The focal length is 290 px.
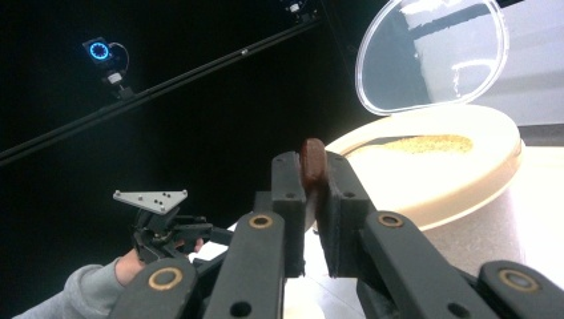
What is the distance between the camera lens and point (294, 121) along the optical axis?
1.452 meters

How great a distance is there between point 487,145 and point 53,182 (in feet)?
4.020

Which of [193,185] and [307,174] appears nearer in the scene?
[307,174]

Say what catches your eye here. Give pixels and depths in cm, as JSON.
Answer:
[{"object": "container", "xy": [451, 180], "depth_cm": 19.7}, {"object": "dark brown wooden spoon", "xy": [310, 158], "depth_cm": 9.6}, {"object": "lid", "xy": [431, 53], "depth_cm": 29.0}]

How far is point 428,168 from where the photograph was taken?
0.272 metres

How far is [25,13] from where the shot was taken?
923 millimetres

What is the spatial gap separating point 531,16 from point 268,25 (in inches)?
48.62

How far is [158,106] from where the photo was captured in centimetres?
113.8

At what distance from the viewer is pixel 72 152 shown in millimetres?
1009

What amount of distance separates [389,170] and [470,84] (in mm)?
107

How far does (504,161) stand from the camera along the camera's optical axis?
0.198 metres

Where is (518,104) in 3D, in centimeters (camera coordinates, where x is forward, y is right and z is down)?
(158.2, 130.5, -30.2)

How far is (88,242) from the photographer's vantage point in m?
1.068

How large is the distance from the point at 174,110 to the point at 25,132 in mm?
480

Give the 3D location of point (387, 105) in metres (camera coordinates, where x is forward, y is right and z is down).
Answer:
(0.344, 0.126, -0.064)

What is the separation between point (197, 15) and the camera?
118.1 centimetres

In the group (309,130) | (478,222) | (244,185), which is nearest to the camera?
(478,222)

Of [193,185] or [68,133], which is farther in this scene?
[193,185]
